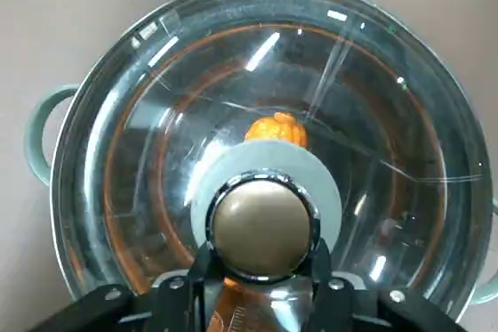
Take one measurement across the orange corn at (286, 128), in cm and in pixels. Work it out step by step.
Actual span ≈ 3.7 cm
Endpoints: (251, 125), (305, 130)
Span in the image = √((305 − 251)² + (130 − 125)²) = 54 px
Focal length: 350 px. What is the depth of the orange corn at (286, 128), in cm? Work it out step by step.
Depth = focal length × actual span ÷ span in the image = 350 × 3.7 ÷ 54 = 24.0 cm
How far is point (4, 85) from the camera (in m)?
0.33
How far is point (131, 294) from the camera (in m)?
0.11
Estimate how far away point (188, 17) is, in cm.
18.4
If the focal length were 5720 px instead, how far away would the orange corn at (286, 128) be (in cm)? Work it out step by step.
Depth = focal length × actual span ÷ span in the image = 5720 × 3.7 ÷ 54 = 391.9 cm
